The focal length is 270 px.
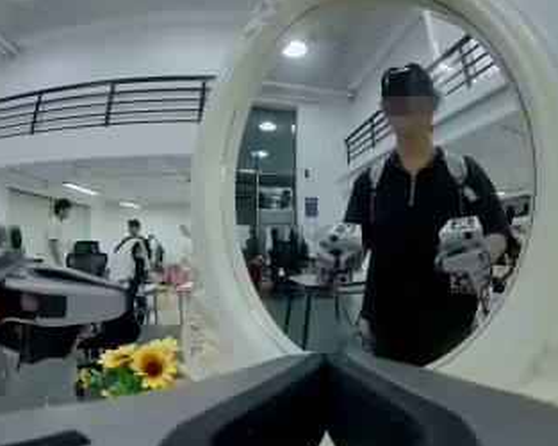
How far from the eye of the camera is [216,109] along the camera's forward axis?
0.462 metres

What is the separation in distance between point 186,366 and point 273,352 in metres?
0.236

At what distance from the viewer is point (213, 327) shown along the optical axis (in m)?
0.439

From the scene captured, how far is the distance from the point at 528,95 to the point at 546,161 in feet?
0.232

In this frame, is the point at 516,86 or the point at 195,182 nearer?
the point at 516,86

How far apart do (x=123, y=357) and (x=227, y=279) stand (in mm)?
320

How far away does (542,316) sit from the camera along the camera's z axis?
0.164 metres

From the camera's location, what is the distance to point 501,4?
0.583 feet

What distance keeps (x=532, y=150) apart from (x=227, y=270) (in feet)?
1.456

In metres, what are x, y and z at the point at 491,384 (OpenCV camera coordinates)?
(0.196, 0.157, 0.185)

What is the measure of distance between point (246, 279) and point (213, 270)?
60mm

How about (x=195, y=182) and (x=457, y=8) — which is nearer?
(x=457, y=8)

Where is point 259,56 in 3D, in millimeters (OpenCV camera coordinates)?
(-41, -290, 431)

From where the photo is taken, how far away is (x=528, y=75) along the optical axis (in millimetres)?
174

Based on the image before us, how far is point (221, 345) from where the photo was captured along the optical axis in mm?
430

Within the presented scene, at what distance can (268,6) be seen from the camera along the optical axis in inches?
15.04

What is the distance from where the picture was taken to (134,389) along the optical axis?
45.4 centimetres

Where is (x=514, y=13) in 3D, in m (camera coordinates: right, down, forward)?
(0.234, -0.222, 0.171)

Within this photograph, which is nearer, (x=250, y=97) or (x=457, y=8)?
(x=457, y=8)

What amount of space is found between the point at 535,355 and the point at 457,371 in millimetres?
79

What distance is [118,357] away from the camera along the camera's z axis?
50.8cm
